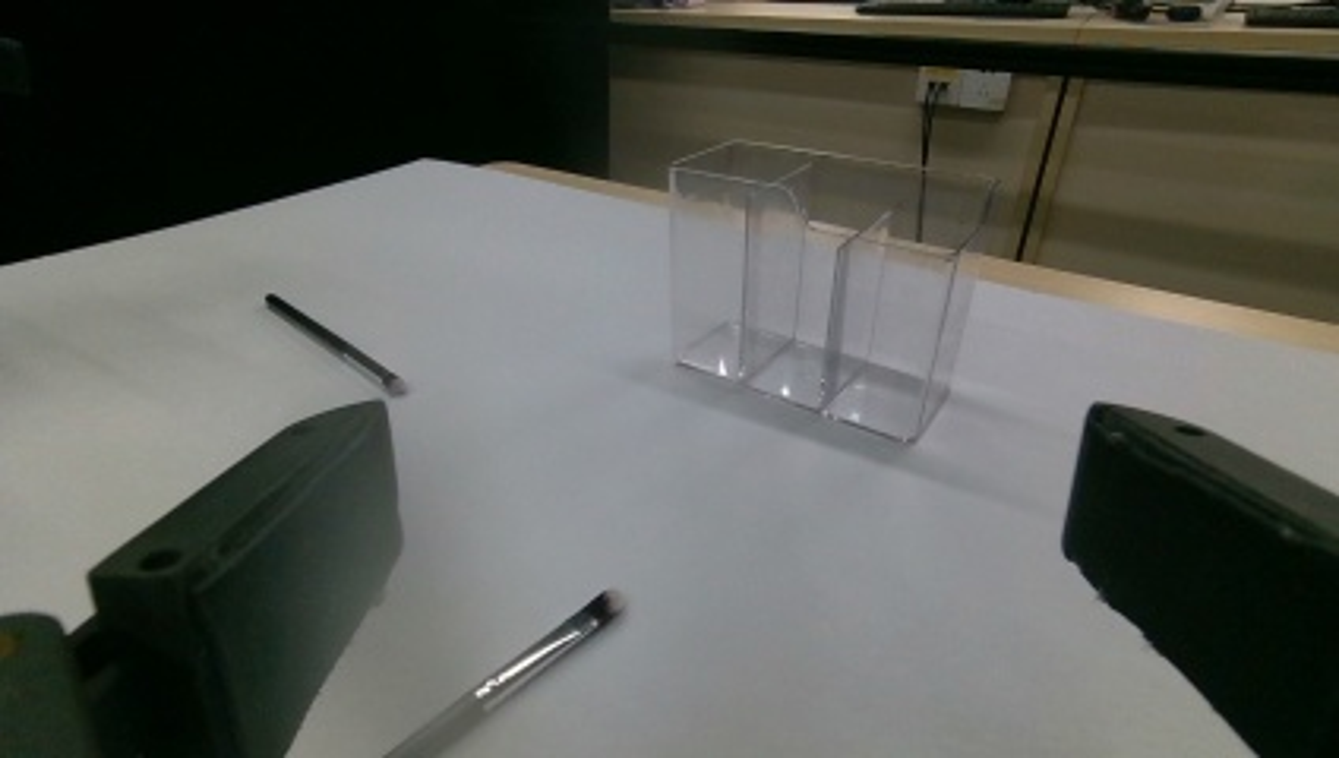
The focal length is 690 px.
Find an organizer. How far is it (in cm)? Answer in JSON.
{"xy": [819, 238], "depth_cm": 27.1}
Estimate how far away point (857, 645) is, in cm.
20.6
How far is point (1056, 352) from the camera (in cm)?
35.6
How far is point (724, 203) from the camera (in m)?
0.290
